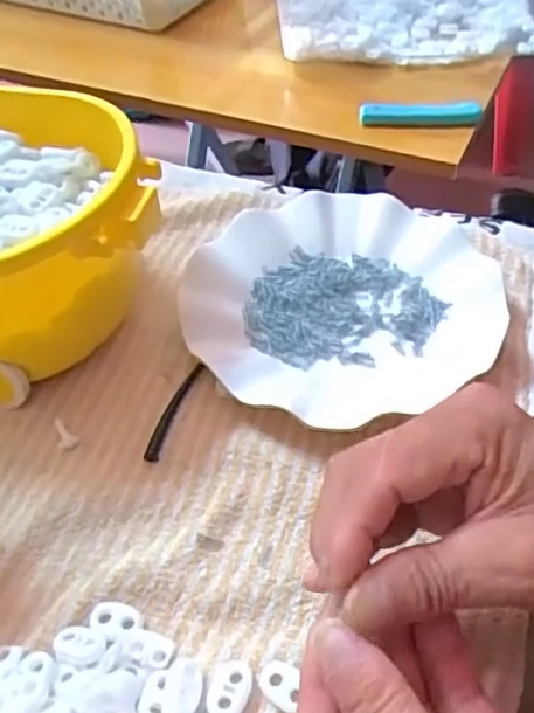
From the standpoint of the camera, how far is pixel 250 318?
424mm

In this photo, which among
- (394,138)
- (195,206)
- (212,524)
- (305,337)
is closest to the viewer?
(212,524)

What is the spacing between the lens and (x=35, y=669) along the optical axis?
29.1cm

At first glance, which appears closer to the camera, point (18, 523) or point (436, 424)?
point (436, 424)

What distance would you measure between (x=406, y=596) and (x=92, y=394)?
225 millimetres

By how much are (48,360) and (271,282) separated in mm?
141

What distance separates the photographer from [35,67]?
26.81 inches

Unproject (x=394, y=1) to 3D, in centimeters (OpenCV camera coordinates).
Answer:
(12.9, -35.9, 71.6)

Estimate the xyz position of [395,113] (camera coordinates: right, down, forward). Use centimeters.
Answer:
(10.6, -20.0, 58.6)

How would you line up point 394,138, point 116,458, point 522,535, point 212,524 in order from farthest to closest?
1. point 394,138
2. point 116,458
3. point 212,524
4. point 522,535

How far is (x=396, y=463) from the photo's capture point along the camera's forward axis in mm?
242

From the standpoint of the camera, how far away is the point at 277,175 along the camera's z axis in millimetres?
1125

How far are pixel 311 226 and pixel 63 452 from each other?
0.698ft

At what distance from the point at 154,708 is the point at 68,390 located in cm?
18.0

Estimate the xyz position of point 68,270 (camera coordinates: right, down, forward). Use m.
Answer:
(-0.095, -0.041, 0.348)

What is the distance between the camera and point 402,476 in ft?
0.786

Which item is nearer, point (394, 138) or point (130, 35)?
point (394, 138)

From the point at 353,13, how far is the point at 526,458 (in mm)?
571

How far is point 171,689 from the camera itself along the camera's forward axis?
0.292m

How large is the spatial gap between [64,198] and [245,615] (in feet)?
0.791

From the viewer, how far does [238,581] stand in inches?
12.68

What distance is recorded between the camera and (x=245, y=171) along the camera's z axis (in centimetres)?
113.3
